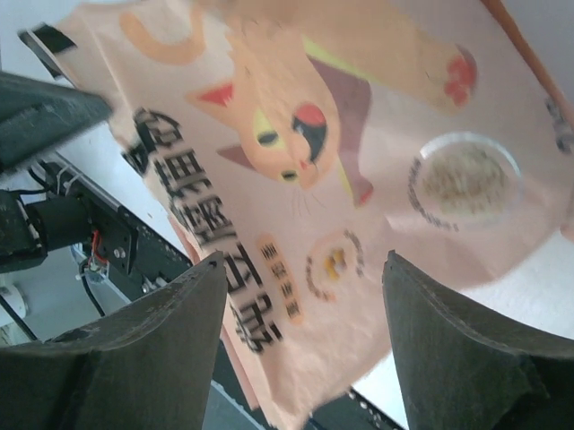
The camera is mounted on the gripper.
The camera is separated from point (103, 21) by 23.5 centimeters.
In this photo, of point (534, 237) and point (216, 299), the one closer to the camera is point (216, 299).
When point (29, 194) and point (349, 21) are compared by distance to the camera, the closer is point (349, 21).
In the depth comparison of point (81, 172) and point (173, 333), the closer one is point (173, 333).
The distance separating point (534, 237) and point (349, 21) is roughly 14.0 centimeters.
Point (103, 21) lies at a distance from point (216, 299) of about 19.8 centimeters.
